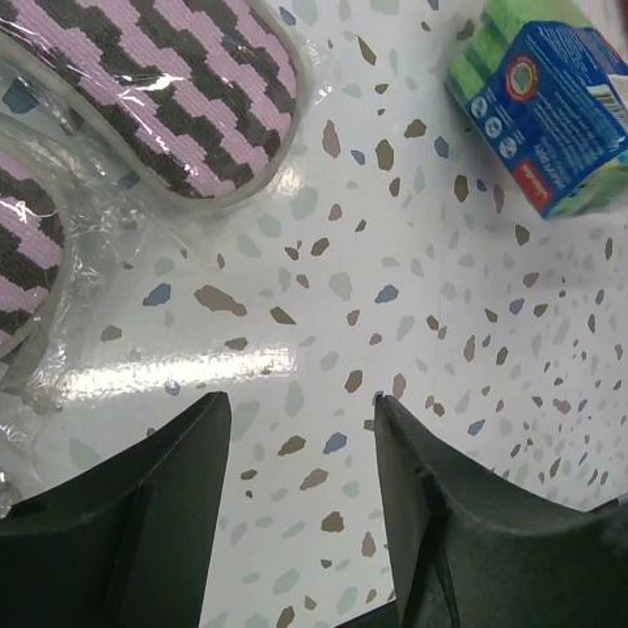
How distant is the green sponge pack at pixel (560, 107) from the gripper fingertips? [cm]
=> 23 cm
